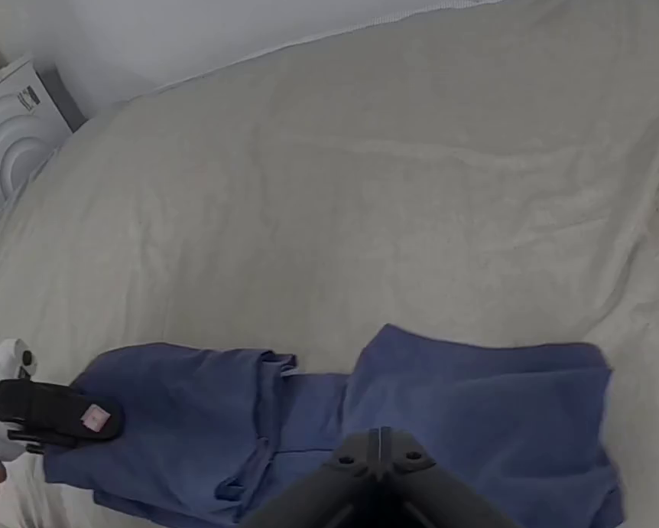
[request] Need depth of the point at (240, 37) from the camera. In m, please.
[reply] around 1.186 meters
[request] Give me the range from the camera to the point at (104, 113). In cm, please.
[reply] around 125.8 centimeters
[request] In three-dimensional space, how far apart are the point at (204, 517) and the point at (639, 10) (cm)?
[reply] around 101.9 centimeters
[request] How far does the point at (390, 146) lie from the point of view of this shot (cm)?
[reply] around 51.8 centimeters
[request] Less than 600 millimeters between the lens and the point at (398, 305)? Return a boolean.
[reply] true
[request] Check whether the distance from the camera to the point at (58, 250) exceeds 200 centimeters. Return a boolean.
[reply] false
